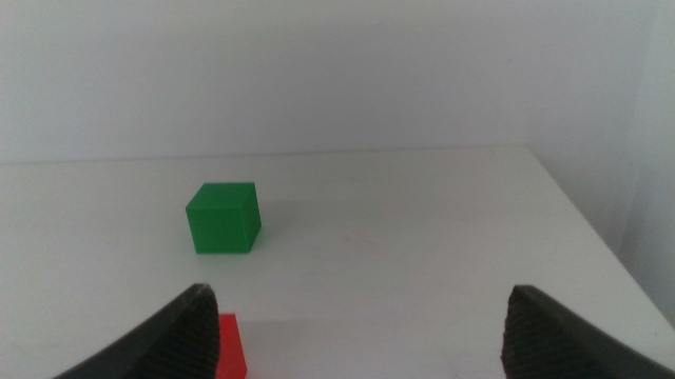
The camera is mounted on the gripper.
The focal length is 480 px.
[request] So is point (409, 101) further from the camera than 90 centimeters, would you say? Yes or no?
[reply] No.
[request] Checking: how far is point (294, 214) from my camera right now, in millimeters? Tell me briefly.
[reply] Point (294, 214) has a depth from the camera of 505 millimeters.
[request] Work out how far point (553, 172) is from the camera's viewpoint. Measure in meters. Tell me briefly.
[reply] The distance from the camera to point (553, 172) is 0.662 meters.
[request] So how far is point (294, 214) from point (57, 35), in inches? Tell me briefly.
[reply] The vector from point (294, 214) to point (57, 35) has a length of 15.3 inches.
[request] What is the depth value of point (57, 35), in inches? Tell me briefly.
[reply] The range from the camera to point (57, 35) is 23.7 inches.
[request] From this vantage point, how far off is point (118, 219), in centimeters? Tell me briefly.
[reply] Point (118, 219) sits 51.3 centimeters from the camera.
